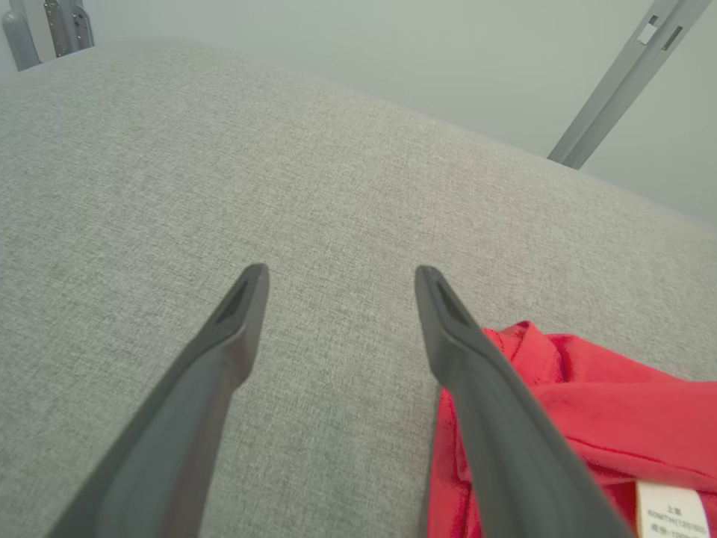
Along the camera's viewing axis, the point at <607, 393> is 146 mm out.
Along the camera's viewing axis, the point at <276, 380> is 153 mm out.
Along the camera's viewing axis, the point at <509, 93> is 628 mm out.
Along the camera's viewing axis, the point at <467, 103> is 653 mm out.
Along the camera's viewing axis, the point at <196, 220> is 195 mm out.
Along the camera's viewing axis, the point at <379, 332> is 180 mm out.
